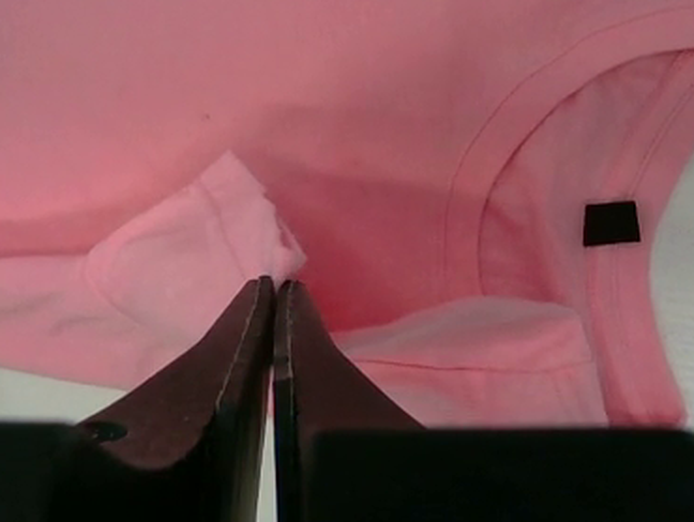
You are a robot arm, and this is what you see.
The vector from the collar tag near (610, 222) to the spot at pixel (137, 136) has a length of 0.23 meters.
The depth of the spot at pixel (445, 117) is 0.30 meters.
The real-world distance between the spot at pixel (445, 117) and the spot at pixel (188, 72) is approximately 0.13 meters.
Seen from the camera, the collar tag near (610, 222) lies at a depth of 0.29 meters.
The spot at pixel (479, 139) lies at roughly 0.30 meters from the camera.
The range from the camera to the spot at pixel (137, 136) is 0.37 meters.
